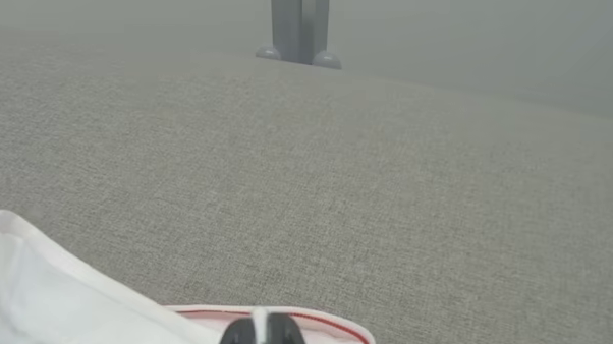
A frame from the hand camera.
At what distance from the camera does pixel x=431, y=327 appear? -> approx. 8.1 inches
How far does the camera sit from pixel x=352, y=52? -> approx. 27.2 inches
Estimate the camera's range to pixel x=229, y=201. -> approx. 10.4 inches
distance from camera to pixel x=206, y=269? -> approx. 8.9 inches
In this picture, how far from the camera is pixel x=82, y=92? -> approx. 13.4 inches
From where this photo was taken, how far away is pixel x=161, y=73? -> approx. 14.1 inches
